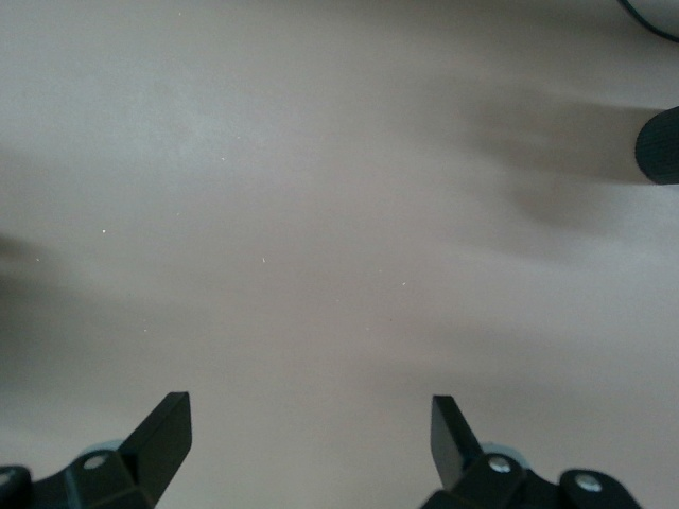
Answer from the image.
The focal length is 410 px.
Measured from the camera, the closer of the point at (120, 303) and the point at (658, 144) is the point at (658, 144).
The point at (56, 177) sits 54.8 centimetres from the camera.
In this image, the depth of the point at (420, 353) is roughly 56.6 centimetres.
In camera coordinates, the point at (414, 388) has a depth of 57.2 centimetres.
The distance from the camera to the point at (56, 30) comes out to 52.4 centimetres.
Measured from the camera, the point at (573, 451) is 57.8 centimetres away.
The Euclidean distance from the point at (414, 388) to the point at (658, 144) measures 42.3 centimetres.
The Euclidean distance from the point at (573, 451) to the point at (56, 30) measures 90.0 centimetres.
